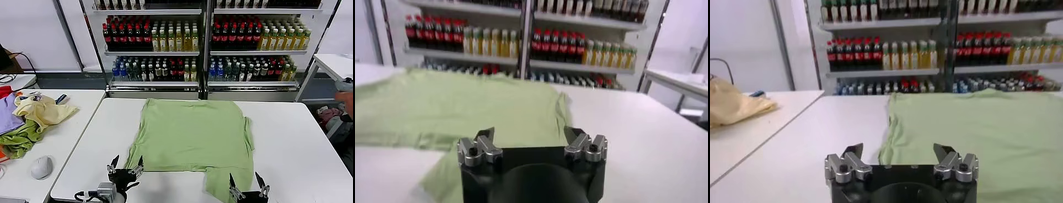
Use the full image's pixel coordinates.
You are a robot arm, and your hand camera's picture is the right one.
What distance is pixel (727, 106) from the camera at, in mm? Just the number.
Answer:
479
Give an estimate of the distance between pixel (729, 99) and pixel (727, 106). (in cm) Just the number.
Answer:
2.1
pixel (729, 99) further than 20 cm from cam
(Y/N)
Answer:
Y
